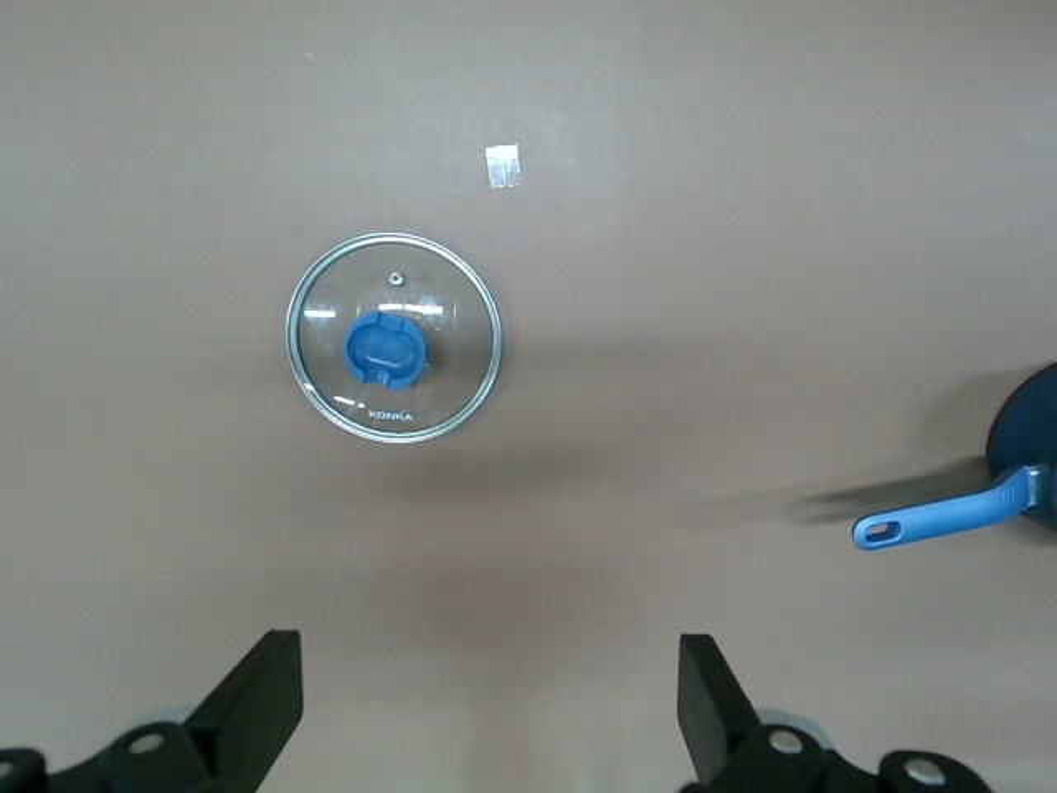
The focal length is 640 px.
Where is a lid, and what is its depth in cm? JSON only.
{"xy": [393, 337], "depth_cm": 47.1}
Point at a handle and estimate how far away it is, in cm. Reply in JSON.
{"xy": [1014, 491], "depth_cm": 49.8}
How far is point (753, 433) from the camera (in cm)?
56.3
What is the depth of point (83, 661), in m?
0.58
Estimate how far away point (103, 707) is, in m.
0.60
